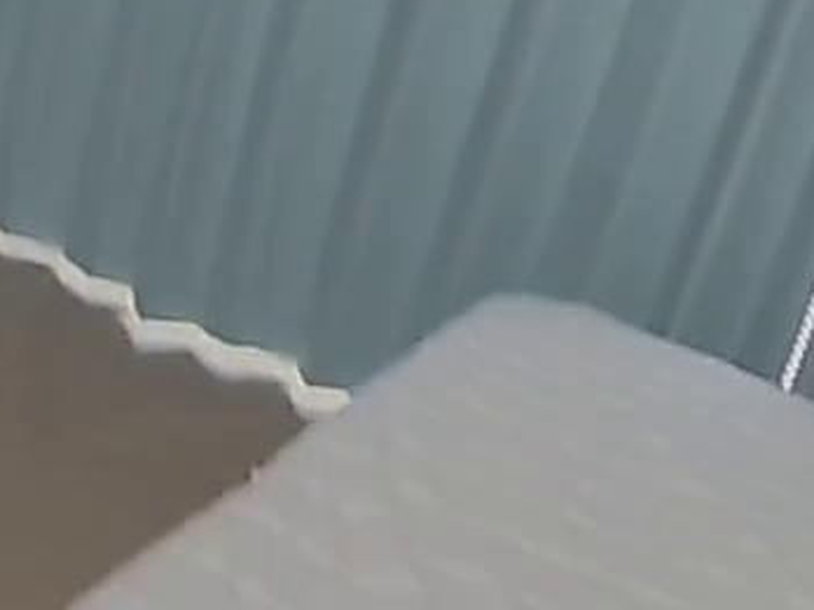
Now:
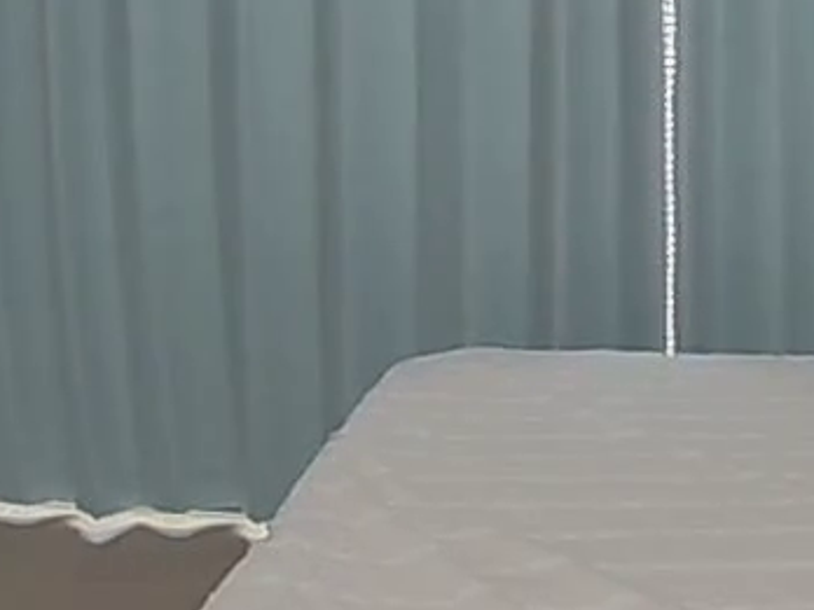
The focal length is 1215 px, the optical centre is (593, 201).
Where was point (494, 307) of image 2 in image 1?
[629, 260]
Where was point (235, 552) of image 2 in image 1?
[270, 431]
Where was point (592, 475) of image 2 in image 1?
[639, 534]
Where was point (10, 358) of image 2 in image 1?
[129, 130]
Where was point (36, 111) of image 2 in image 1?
out of view
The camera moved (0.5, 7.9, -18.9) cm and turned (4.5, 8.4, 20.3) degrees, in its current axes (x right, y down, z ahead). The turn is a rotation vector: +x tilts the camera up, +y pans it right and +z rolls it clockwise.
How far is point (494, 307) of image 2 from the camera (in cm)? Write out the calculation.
In image 1: (629, 260)
Lens distortion: small
With the camera's turn undone = (629, 260) rotated by (-4.5, -8.4, -20.3) degrees = (489, 370)
Shift in y = 370 - 307 = 63 px
Pixels from centre = 370 - 201 = 169 px
Depth = (focal length * move down - pixels from centre * move ahead) / shift = (1215 * 7.9 - 169 * (-18.9)) / 63 = (9598.5 - (-3194.1)) / 63 = 12792.6 / 63 = 203.1 cm
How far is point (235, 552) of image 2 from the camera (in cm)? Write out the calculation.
In image 1: (270, 431)
Lens distortion: too large to triangulate
Depth by eye: about 200.4 cm
